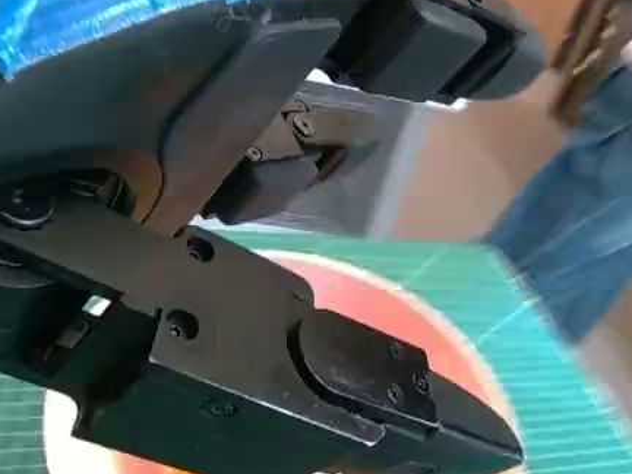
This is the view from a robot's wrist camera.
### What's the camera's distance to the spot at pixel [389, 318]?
32.7 centimetres.

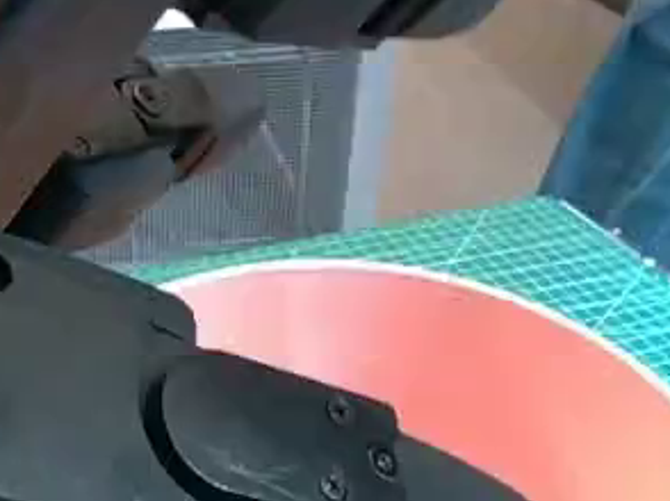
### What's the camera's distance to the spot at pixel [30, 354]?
7.1 centimetres.

